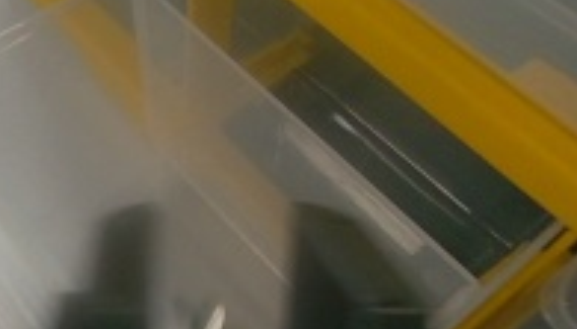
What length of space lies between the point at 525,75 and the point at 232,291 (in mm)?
132

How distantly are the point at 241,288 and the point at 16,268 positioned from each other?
3.33 inches

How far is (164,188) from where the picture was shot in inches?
9.92

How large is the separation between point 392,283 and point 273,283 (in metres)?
0.15

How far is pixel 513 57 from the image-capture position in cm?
13.5

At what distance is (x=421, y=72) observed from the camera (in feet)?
0.48

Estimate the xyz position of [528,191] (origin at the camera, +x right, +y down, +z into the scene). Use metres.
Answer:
(0.046, 0.006, 0.138)

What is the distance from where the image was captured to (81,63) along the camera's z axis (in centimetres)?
28.1

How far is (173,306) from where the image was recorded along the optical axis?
22.5cm

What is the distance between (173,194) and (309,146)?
0.11m

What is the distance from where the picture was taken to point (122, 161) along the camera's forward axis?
25.6cm

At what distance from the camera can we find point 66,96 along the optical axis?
0.888 ft

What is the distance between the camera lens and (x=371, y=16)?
149 mm

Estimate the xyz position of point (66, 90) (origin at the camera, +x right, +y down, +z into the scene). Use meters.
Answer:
(-0.096, -0.033, 0.272)

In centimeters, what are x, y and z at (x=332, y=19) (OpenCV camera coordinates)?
(0.9, -3.3, 15.7)

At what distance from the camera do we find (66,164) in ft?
0.82

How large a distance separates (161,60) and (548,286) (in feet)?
0.38
